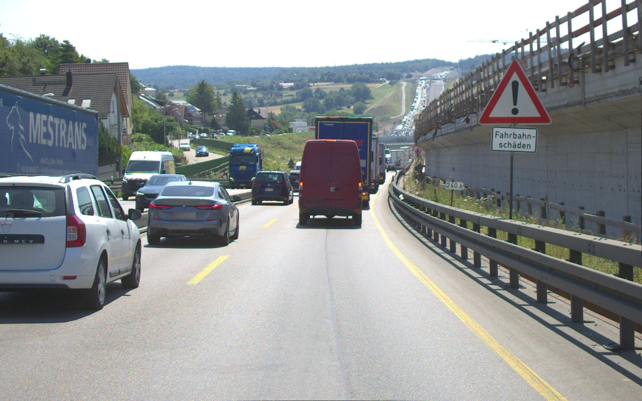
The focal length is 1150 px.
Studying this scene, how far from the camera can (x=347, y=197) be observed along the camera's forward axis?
34.2 meters

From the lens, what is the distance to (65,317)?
12.4 meters

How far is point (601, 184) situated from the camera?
30.5 m

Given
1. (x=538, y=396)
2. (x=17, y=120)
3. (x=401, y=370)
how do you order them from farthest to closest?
(x=17, y=120) > (x=401, y=370) > (x=538, y=396)

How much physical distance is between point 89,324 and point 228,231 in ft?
41.2

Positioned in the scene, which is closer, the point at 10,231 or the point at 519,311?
the point at 10,231

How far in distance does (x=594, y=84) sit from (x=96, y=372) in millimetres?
19564

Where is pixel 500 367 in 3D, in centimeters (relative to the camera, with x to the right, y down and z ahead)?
(150, 141, 948)

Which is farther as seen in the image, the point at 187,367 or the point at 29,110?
the point at 29,110

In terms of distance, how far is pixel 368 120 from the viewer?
5117 centimetres

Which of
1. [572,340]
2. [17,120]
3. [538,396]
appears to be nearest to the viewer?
[538,396]

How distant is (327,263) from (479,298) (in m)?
5.57

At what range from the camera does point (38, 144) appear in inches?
1343

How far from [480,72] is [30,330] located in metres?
37.2

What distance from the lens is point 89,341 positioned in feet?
34.9

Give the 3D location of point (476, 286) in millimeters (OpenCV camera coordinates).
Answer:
(2314, 1322, 16851)

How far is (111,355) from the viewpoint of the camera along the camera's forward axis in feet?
32.6

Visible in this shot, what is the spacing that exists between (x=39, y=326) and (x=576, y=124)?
22.0 metres

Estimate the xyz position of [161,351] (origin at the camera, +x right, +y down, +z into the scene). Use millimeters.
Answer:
(-1388, 1355, 10096)

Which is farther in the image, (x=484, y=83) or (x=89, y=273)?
(x=484, y=83)

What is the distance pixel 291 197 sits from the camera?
53.7 metres

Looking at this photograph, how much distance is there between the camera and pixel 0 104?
30.7 metres

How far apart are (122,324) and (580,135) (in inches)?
922
